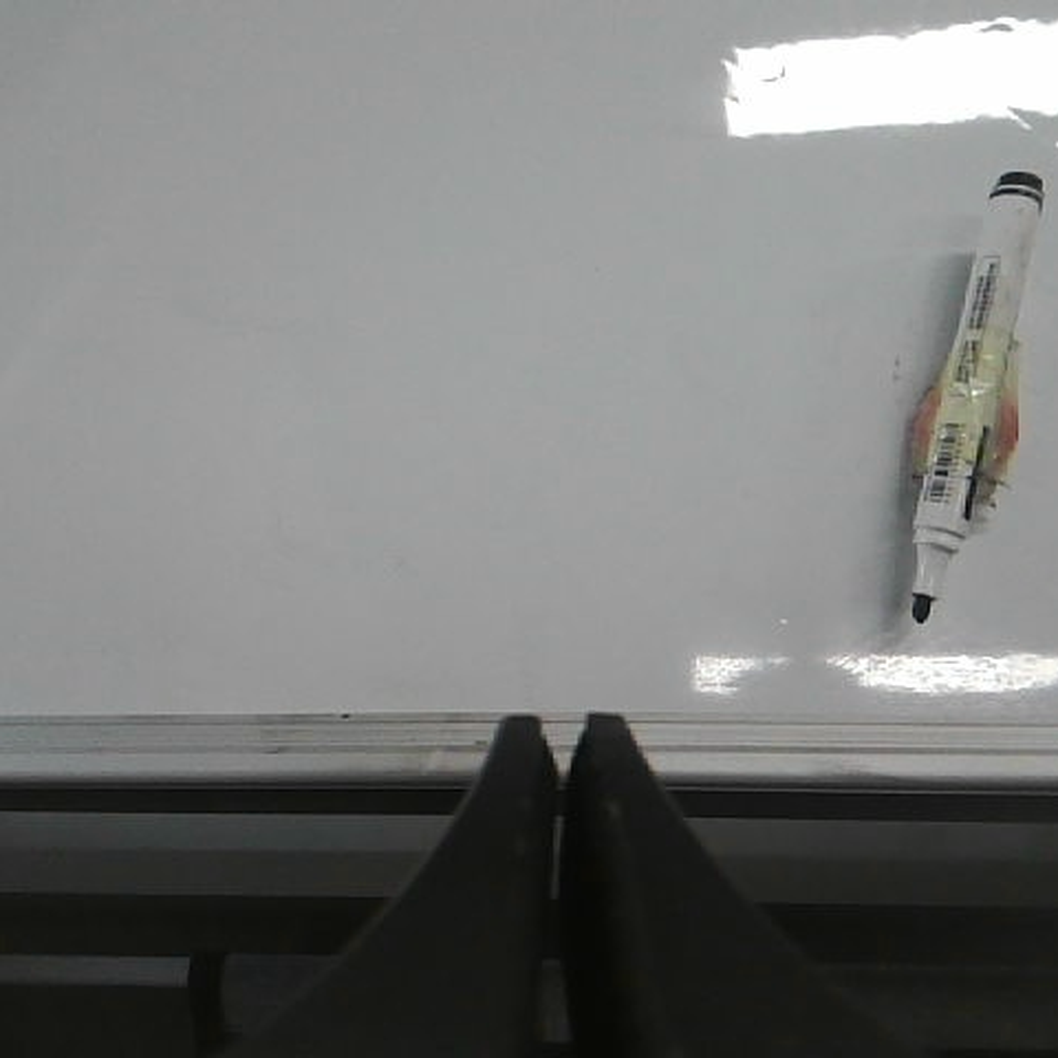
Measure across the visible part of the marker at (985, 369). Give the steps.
Physical size: about 12.7 cm
Edge pixels: (912, 593), (1042, 199)
Size in the image = sqrt((1042 - 912)^2 + (593 - 199)^2) = 415 px
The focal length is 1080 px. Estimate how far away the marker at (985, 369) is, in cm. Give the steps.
Depth = focal length * physical size / size in the image = 1080 * 12.7 / 415 = 33.1 cm
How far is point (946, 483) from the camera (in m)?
0.310
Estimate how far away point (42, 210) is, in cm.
37.1
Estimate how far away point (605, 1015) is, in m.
0.074
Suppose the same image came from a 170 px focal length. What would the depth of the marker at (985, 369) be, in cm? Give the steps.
Depth = focal length * physical size / size in the image = 170 * 12.7 / 415 = 5.2 cm
